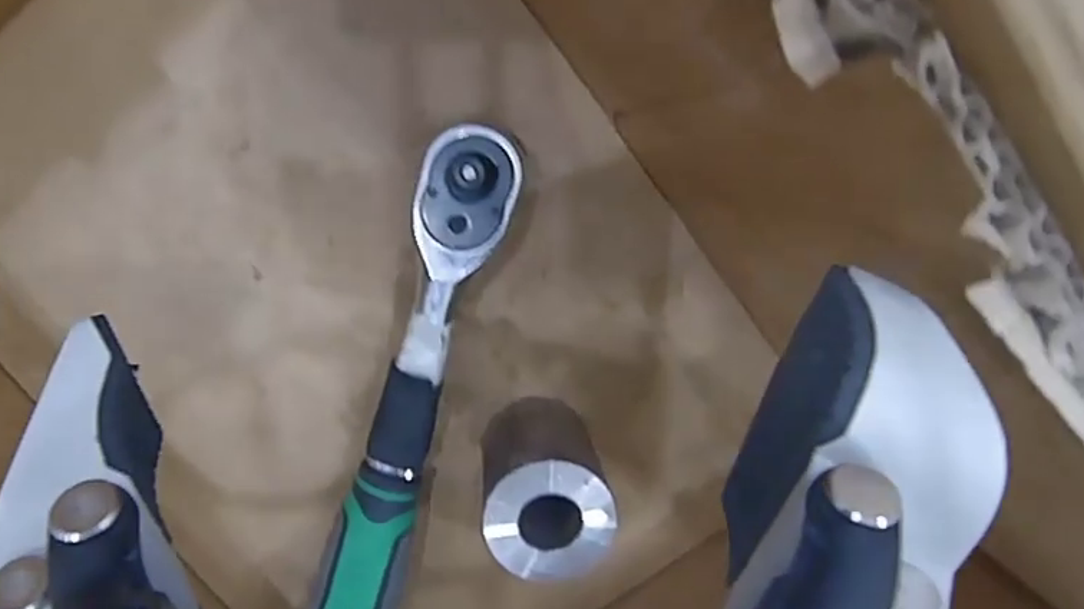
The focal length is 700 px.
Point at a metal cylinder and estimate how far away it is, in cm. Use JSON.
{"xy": [549, 513], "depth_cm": 21.5}
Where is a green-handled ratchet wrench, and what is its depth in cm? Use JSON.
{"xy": [468, 192], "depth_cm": 20.6}
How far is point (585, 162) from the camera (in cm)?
22.5
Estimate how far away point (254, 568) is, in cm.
24.7
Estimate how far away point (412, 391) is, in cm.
22.2
